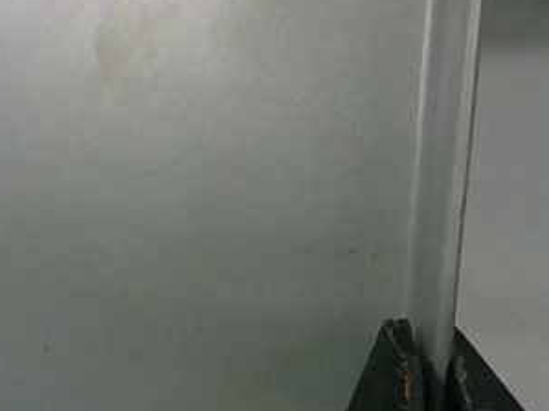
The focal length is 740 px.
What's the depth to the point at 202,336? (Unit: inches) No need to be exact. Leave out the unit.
5
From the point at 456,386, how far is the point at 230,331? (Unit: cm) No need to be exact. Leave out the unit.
4
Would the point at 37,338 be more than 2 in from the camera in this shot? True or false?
True
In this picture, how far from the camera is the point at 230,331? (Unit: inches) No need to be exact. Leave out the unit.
4
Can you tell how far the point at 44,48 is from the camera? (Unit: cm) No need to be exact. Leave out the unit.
13
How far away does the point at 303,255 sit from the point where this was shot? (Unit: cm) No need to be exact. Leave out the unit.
11
